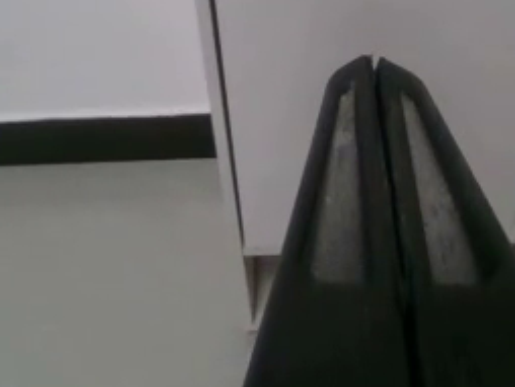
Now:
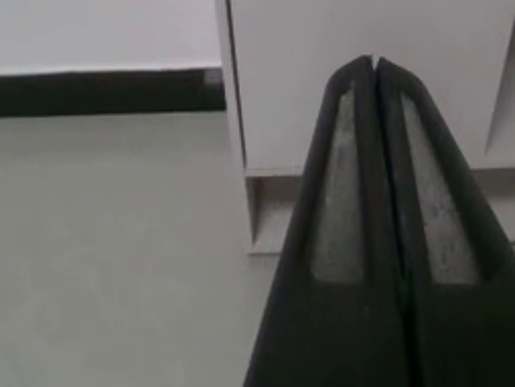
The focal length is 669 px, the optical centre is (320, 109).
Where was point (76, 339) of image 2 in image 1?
out of view
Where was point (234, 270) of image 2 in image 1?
[230, 350]
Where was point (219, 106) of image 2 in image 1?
[215, 154]
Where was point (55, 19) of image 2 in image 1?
[33, 64]
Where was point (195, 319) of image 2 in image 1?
out of view
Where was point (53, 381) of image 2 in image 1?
out of view
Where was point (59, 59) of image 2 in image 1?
[39, 106]
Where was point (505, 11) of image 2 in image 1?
out of view
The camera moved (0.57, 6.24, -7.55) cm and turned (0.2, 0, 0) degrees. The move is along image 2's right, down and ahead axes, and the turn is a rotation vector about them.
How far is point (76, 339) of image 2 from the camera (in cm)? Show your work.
Match in image 1: out of view, so can't triangulate
Depth by eye ≈ 67.1 cm
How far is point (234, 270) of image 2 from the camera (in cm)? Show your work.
Match in image 1: (230, 350)
Lens distortion: small
Without the rotation = (230, 350) rotated by (-0.2, 0, 0) degrees = (230, 353)
Shift in y = 353 − 270 = 83 px
Pixels from centre = 353 − 109 = 244 px
Depth = (focal length × move down − pixels from centre × move ahead) / shift = (669 × 6.24 − 244 × (-7.55)) / 83 = (4174.56 − (-1842.2)) / 83 = 6016.76 / 83 = 72.5 cm
